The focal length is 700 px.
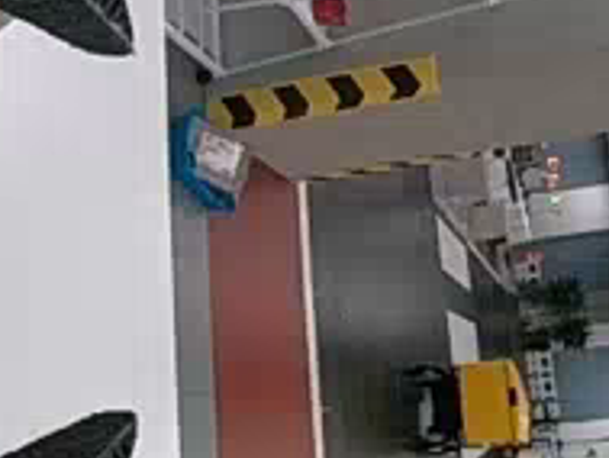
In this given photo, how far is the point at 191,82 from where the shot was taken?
2383 millimetres

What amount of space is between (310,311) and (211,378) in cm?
99.0

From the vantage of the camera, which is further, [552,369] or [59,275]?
[552,369]

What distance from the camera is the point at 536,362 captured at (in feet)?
47.611

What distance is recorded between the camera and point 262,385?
8.651 ft

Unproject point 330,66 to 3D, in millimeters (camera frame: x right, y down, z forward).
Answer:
(91, -534, 2308)

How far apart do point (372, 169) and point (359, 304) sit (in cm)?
120.6

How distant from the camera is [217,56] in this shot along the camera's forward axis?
2422mm

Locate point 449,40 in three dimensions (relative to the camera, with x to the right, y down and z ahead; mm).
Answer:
(461, -598, 2171)

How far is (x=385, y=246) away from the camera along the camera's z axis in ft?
15.611

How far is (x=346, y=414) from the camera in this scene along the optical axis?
350.6cm

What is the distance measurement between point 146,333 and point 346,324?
3.246m

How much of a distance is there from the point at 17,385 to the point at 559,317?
15.135 metres

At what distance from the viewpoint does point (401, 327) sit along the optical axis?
16.119ft

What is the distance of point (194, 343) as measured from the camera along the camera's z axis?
223.0 cm

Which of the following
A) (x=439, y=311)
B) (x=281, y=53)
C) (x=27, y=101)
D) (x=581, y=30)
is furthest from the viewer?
(x=439, y=311)

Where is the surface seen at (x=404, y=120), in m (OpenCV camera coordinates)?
(0.366, -0.391, 2.510)

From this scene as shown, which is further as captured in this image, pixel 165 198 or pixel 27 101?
pixel 165 198

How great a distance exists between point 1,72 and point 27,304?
0.131 metres

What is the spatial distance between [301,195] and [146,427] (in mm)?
2820

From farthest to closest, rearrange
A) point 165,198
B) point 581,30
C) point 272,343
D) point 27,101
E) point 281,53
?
1. point 272,343
2. point 281,53
3. point 581,30
4. point 165,198
5. point 27,101

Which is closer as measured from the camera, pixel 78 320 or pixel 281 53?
pixel 78 320

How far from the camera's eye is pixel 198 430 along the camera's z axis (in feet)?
7.118
